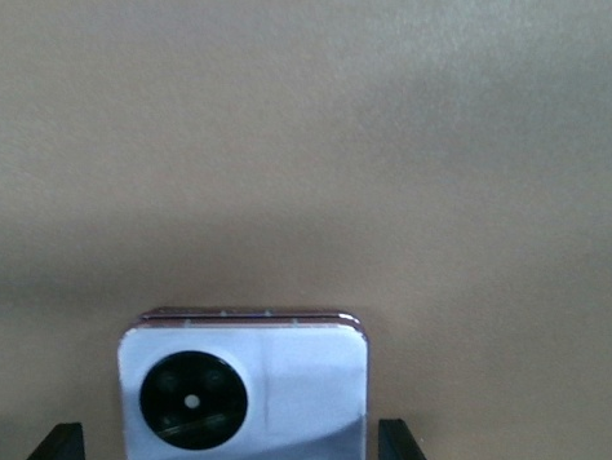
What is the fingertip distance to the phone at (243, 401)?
The gap is 3.0 cm.
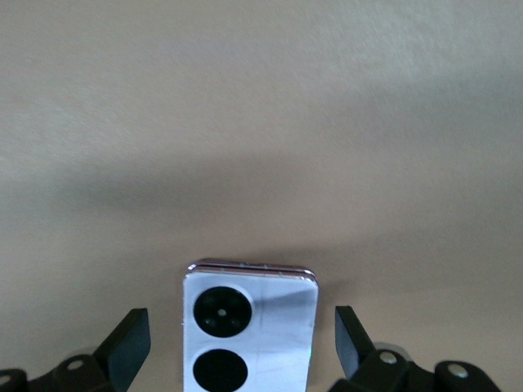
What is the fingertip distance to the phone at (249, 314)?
The gap is 0.4 cm.
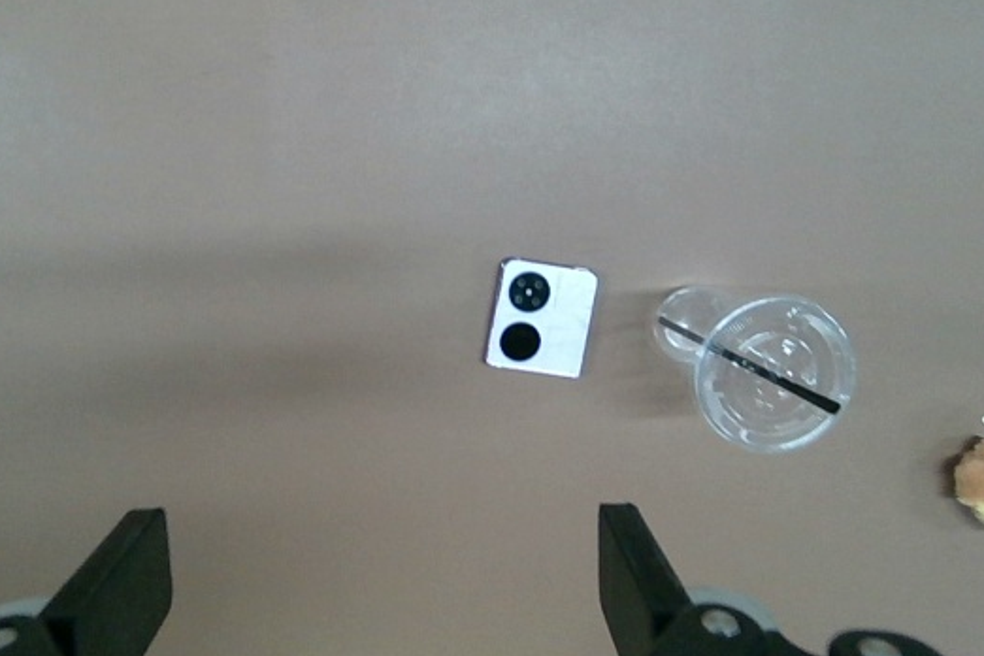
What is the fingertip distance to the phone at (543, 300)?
The gap is 40.8 cm.
